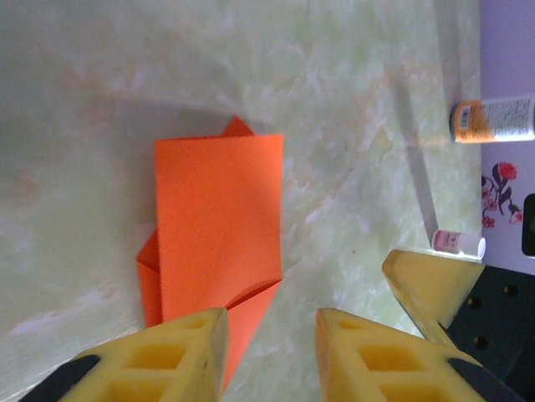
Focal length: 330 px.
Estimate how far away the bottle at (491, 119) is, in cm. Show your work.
Physical size: about 4.9 cm
Edges: (491, 99), (493, 141)
Apparent size = sqrt((493 - 491)^2 + (141 - 99)^2) = 42 px
Distance = focal length * physical size / apparent size = 330 * 4.9 / 42 = 38.5 cm
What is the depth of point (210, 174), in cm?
17.4
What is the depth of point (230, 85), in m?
0.193
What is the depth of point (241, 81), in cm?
19.8
